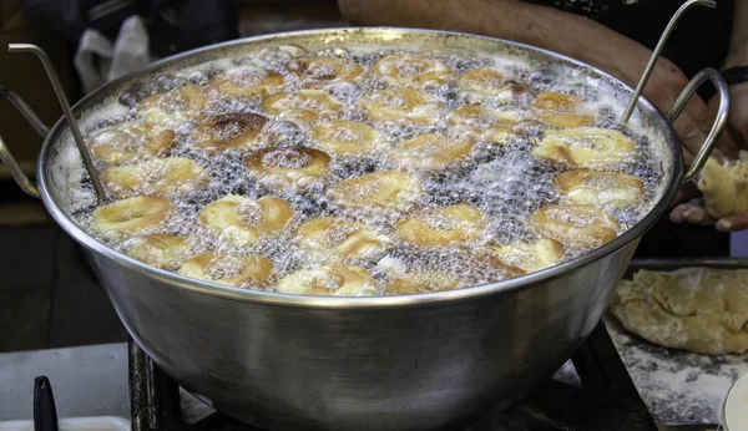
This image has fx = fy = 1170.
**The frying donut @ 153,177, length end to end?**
It's about 3.7in long.

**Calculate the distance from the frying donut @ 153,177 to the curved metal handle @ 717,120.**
It's about 19.5in.

